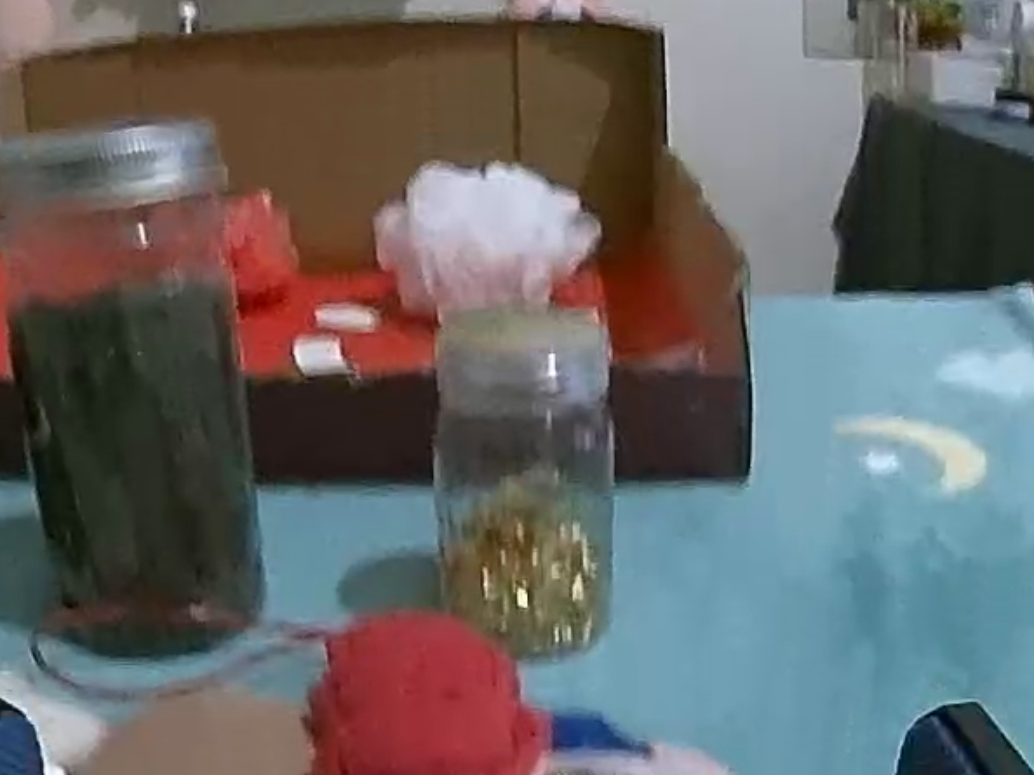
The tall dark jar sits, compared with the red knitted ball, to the left in the photo.
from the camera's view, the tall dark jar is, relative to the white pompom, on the left.
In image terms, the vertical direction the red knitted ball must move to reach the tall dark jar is up.
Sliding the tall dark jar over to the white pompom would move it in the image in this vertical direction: up.
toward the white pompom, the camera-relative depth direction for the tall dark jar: farther
